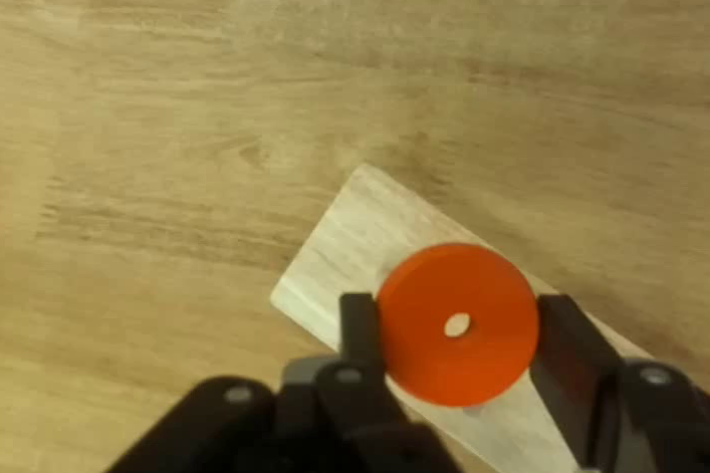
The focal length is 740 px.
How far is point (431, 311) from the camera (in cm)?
16.4
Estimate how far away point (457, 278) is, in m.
0.163
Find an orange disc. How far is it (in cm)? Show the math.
Pixel: (454, 358)
Edge pixels: (451, 243), (467, 406)
Size in the image = √((467 − 451)² + (406 − 243)²) = 164 px
Actual size ≈ 3.8 cm
Distance from the camera = focal length × actual size / size in the image = 740 × 3.8 / 164 = 17.1 cm
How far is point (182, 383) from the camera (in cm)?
24.7
